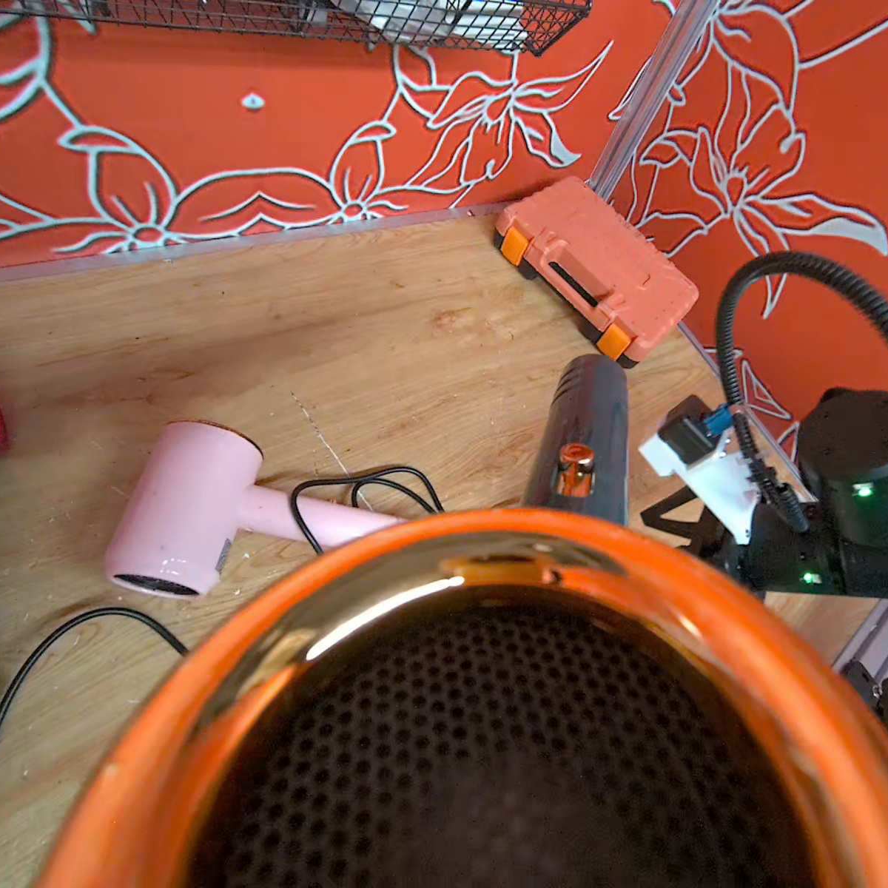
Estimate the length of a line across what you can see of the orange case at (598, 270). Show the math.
True span ~ 26.3 cm
Edges: (526, 199), (665, 335)
Span in the image = sqrt((665 - 526)**2 + (335 - 199)**2) = 194 px
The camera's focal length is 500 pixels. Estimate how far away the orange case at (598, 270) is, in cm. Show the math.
Distance = focal length * true span / span in the image = 500 * 26.3 / 194 = 67.8 cm
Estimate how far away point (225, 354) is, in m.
0.49
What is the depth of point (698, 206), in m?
0.79
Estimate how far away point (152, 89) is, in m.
0.41
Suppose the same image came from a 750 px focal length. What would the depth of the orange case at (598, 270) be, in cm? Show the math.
Distance = focal length * true span / span in the image = 750 * 26.3 / 194 = 101.7 cm
